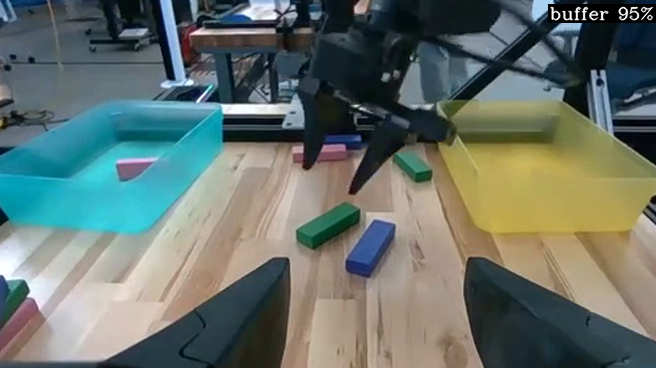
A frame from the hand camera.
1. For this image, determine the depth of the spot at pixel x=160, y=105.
It's roughly 66.4 cm from the lens.
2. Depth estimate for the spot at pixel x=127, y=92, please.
Around 389.5 cm.
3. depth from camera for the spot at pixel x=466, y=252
Looks like 42.0 cm.
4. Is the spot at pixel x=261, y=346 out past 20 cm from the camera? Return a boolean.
False
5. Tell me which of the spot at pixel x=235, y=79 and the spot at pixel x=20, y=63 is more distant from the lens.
That would be the spot at pixel x=20, y=63.
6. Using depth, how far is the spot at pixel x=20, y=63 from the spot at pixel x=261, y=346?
Estimated: 575.4 cm.
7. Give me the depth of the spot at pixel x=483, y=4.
That's 31.0 cm.
